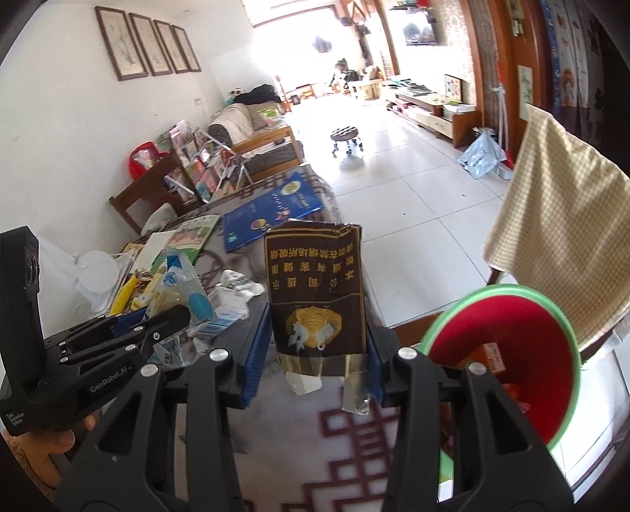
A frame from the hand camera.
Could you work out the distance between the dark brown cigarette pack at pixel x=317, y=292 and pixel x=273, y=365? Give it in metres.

0.279 meters.

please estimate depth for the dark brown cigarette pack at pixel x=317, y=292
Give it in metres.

0.104 meters.

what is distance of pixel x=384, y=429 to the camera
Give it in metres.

0.217 meters.

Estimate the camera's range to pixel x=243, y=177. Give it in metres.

1.902 meters.

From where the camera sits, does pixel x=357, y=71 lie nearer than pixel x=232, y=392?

No.

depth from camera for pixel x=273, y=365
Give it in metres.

0.327 meters.

